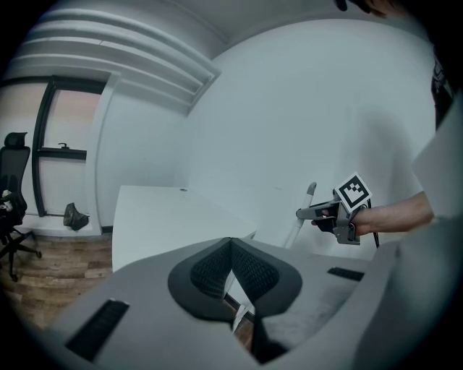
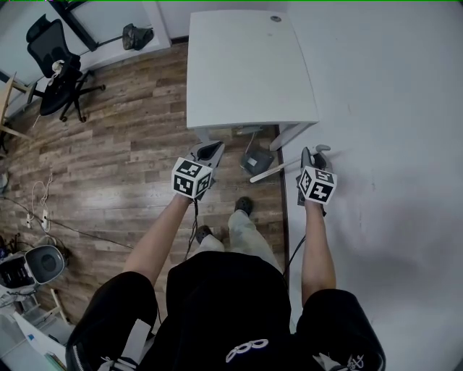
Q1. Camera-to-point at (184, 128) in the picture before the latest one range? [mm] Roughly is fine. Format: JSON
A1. {"result_mm": 1272}

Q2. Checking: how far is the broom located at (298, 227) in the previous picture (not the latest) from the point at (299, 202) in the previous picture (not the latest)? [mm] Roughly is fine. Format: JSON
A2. {"result_mm": 207}

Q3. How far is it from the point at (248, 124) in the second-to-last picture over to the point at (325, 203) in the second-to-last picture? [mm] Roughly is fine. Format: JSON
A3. {"result_mm": 604}

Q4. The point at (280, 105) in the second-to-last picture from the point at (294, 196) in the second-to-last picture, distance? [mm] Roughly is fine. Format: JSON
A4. {"result_mm": 502}

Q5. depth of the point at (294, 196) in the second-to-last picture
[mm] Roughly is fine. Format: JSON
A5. {"result_mm": 459}

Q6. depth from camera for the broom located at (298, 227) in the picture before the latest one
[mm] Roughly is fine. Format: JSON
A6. {"result_mm": 273}

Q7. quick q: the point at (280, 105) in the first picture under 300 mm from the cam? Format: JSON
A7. {"result": false}

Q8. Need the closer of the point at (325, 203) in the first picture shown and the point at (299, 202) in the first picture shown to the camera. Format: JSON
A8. {"result": "point at (325, 203) in the first picture shown"}

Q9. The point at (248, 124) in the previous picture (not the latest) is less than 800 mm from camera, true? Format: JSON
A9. {"result": true}

